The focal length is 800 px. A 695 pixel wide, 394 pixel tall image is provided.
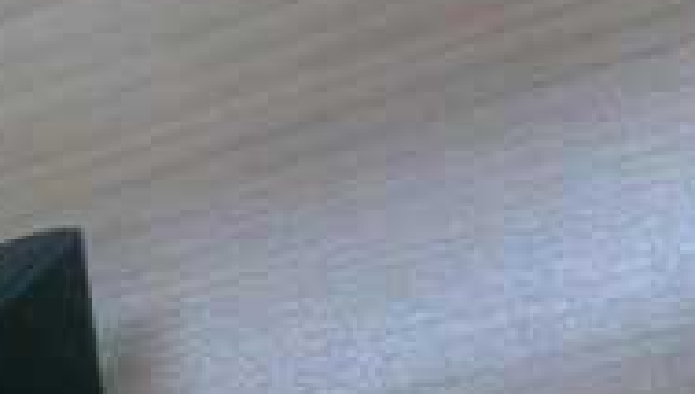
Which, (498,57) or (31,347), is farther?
(498,57)

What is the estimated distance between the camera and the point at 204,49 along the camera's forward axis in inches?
6.41

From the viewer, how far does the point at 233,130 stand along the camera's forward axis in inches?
6.02

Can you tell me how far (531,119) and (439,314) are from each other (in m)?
0.042

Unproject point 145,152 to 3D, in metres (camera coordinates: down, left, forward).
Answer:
(-0.008, 0.037, 0.152)

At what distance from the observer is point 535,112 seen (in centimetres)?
15.1

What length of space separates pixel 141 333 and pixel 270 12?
0.229 feet

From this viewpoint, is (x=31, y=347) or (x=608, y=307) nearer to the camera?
(x=31, y=347)

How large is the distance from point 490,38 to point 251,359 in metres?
0.078

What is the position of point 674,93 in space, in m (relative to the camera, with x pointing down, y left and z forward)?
(-0.020, -0.063, 0.149)

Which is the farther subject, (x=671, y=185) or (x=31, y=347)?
(x=671, y=185)

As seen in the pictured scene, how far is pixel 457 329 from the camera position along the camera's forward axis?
13.3 centimetres

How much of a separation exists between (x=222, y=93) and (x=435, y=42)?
0.043 meters

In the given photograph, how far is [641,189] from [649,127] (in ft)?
0.044

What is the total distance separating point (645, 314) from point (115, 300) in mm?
90

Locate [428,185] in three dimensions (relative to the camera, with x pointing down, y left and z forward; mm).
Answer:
(-2, -15, 145)

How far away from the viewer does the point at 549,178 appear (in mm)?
144

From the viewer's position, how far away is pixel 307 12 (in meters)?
0.165

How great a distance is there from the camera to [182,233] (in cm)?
14.5

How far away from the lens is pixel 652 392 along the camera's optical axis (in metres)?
0.125

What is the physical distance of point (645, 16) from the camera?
0.159m
